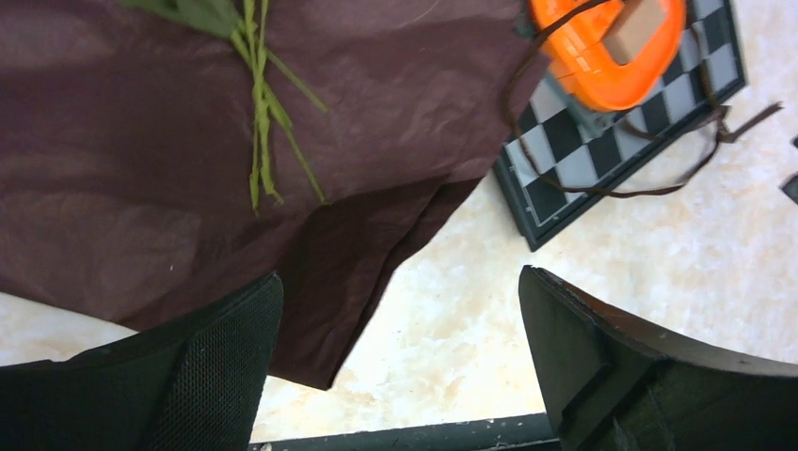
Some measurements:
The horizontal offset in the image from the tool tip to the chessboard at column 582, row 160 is 145 millimetres right.
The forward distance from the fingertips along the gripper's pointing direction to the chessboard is 174 millimetres.
